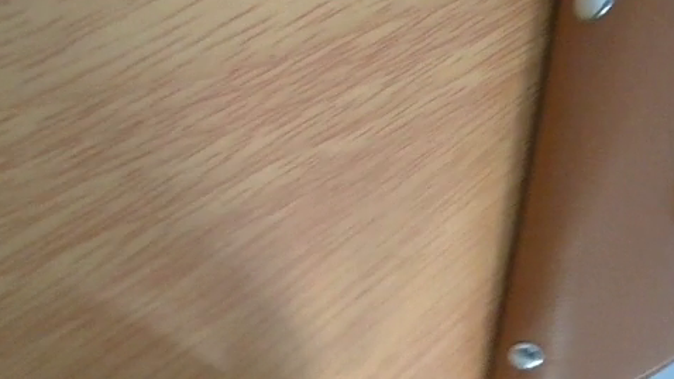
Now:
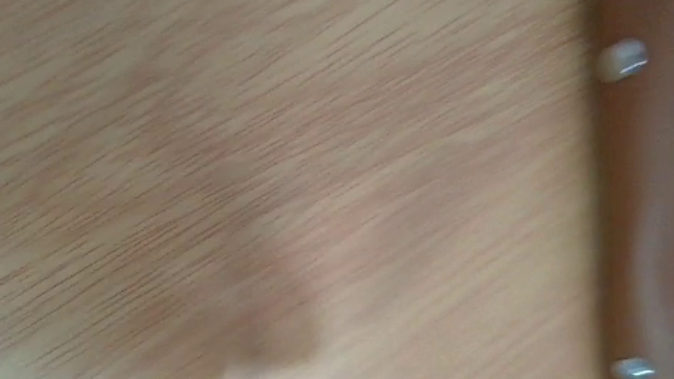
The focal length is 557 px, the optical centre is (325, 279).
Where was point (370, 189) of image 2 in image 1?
[217, 213]
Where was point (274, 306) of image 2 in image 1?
[92, 367]
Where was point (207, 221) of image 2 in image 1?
out of view
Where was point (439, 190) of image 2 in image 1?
[303, 213]
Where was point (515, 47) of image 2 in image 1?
[389, 45]
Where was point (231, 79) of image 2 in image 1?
[10, 61]
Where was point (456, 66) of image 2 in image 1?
[321, 64]
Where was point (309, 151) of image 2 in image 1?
[133, 164]
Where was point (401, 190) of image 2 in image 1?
[257, 214]
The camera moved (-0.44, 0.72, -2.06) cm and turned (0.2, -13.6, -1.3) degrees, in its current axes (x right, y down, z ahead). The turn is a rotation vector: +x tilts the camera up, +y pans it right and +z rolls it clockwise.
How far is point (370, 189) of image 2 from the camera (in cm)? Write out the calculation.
In image 1: (217, 213)
Lens distortion: small
Corrected for the turn = (217, 213) rotated by (-0.2, 13.6, 1.3) degrees = (352, 215)
Disparity in y = 215 - 189 = 26 px
Pixels from centre = 215 - 279 = -64 px
Depth = (focal length * move down - pixels from centre * move ahead) / disparity = (557 * 0.72 - (-64) * (-2.06)) / 26 = (401.04 - 131.84) / 26 = 269.2 / 26 = 10.4 cm
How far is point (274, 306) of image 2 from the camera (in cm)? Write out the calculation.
In image 1: (92, 367)
Lens distortion: small
Corrected for the turn = (92, 367) rotated by (-0.2, 13.6, 1.3) degrees = (234, 360)
Disparity in y = 360 - 306 = 54 px
Pixels from centre = 360 - 279 = 81 px
Depth = (focal length * move down - pixels from centre * move ahead) / disparity = (557 * 0.72 - 81 * (-2.06)) / 54 = (401.04 - (-166.86)) / 54 = 567.9 / 54 = 10.5 cm
